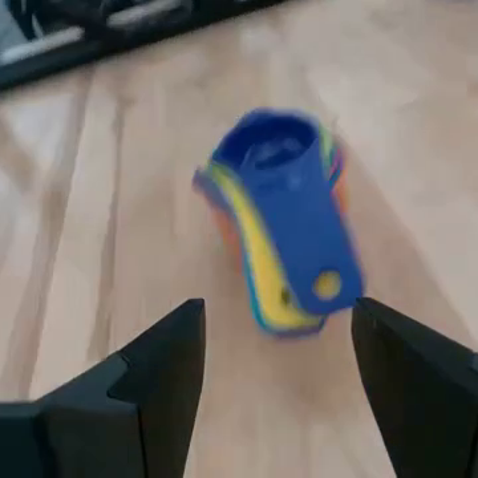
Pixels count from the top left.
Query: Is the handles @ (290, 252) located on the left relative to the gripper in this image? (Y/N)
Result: N.
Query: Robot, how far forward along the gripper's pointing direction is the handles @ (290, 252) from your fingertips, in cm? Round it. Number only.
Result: 7
